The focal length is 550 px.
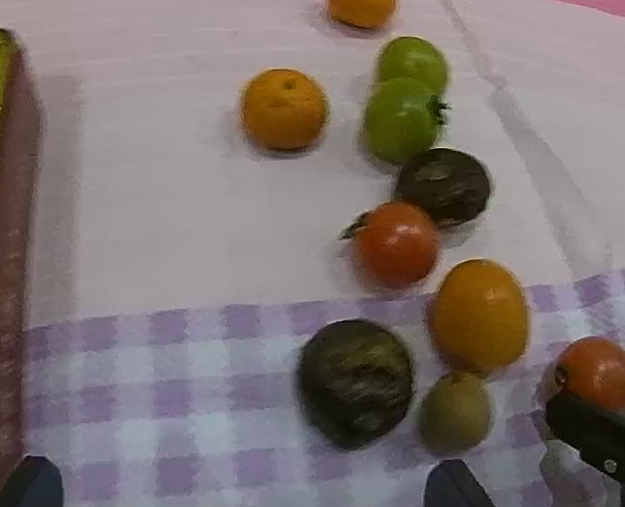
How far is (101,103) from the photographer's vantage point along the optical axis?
240 mm

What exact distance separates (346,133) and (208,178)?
6.8cm

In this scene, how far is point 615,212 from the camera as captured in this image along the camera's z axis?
9.87 inches

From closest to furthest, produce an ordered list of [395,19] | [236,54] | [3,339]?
1. [3,339]
2. [236,54]
3. [395,19]

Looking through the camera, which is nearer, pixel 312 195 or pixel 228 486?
pixel 228 486

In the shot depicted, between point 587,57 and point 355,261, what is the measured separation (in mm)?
252

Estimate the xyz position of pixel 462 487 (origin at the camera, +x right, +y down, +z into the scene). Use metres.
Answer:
(0.030, 0.043, 0.095)

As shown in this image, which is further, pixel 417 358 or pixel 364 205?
pixel 364 205

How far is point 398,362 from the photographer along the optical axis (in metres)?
0.165

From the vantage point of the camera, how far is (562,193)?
0.818ft

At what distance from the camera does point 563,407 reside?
0.170 meters

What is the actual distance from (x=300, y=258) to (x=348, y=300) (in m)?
0.024

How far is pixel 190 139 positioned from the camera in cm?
23.4

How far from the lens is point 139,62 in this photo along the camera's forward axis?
25.8cm

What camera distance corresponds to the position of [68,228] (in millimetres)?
201

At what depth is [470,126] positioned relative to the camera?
264mm

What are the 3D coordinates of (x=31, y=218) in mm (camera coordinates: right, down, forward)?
(-112, -16, 201)

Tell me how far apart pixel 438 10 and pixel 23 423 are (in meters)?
0.320

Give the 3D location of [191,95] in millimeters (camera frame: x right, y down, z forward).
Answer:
(-55, -75, 248)

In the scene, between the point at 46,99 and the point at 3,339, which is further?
the point at 46,99

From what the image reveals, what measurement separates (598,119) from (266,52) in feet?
0.640

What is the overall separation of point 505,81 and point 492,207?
0.097m

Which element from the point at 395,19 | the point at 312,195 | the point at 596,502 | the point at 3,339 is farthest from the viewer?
the point at 395,19
